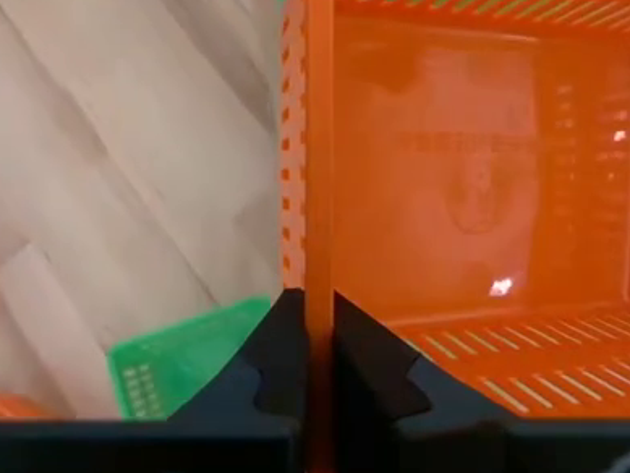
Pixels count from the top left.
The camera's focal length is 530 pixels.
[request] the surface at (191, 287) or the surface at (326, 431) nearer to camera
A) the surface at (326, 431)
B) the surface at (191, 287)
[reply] A
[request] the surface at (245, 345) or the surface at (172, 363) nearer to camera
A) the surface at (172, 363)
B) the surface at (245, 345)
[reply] B
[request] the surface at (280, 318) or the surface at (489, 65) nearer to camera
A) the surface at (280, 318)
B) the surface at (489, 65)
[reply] A
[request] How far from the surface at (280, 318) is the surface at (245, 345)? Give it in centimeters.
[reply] 1.2 centimeters.
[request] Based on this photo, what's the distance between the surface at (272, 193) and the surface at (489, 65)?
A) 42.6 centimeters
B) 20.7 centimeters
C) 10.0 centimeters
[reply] B
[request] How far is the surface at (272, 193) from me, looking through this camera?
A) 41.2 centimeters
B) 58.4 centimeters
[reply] A
